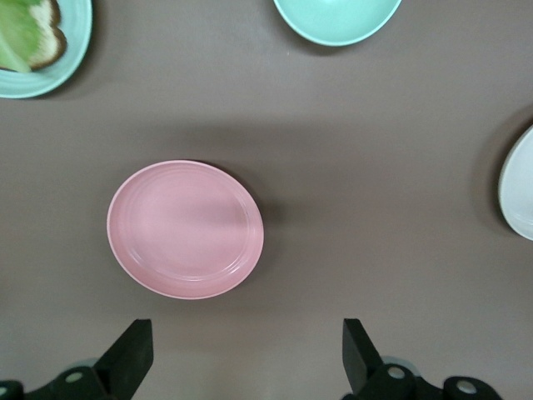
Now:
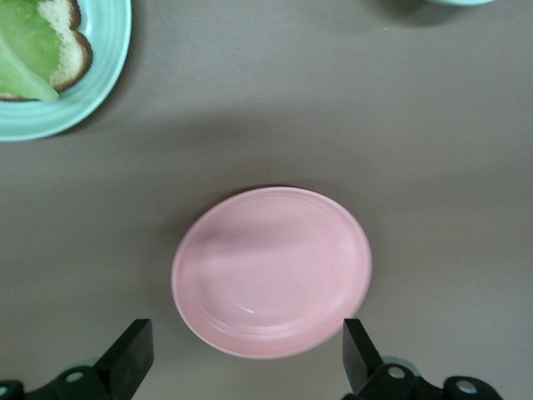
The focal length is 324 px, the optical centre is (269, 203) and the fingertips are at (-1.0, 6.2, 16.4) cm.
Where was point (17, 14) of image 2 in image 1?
[13, 13]
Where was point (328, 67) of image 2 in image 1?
[243, 78]
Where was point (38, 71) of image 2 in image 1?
[19, 51]
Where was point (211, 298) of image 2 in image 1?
[140, 246]
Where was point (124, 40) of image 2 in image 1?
[87, 38]
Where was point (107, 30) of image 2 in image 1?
[77, 29]
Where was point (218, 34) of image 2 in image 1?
[159, 42]
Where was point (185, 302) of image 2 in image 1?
[116, 244]
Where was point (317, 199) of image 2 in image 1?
[226, 178]
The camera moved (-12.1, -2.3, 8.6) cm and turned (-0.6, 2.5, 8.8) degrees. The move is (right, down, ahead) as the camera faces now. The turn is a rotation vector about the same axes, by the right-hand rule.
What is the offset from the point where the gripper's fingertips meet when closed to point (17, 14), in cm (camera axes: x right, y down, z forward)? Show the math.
Match in image 1: (13, 13)
Lens distortion: small
Without the rotation = (13, 13) rotated by (0.6, -2.5, -8.8) degrees = (-40, 45)
Parallax in x = -40 - 17 = -57 px
Pixels from centre = -40 - 269 = -309 px
Depth = (focal length · move right - pixels from centre · move ahead) / parallax = (324 · (-12.1) - (-309) · 8.6) / (-57) = (-3920.4 - (-2657.4)) / (-57) = -1263 / (-57) = 22.2 cm
Right of the camera = (x - centre x) · depth / focal length = (17 - 269) · 22.2 / 324 = -17.3 cm
Down from the camera = (y - centre y) · depth / focal length = (14 - 203) · 22.2 / 324 = -13.0 cm
From the fingertips = (right, down, depth) - fingertips = (-17.3, -13.0, 22.2) - (-1.0, 6.2, 16.4) = (-16.3, -19.2, 5.8) cm
Between the fingers? no
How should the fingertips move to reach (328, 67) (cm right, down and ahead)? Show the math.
Match in image 1: (243, 78)
Lens distortion: small
Without the rotation = (243, 78) rotated by (0.6, -2.5, -8.8) degrees = (209, 80)
Parallax in x = 209 - 328 = -119 px
Pixels from centre = 209 - 269 = -60 px
Depth = (focal length · move right - pixels from centre · move ahead) / parallax = (324 · (-12.1) - (-60) · 8.6) / (-119) = (-3920.4 - (-516)) / (-119) = -3404.4 / (-119) = 28.6 cm
Right of the camera = (x - centre x) · depth / focal length = (328 - 269) · 28.6 / 324 = 5.2 cm
Down from the camera = (y - centre y) · depth / focal length = (67 - 203) · 28.6 / 324 = -12.0 cm
From the fingertips = (right, down, depth) - fingertips = (5.2, -12.0, 28.6) - (-1.0, 6.2, 16.4) = (6.2, -18.2, 12.2) cm
Between the fingers? no
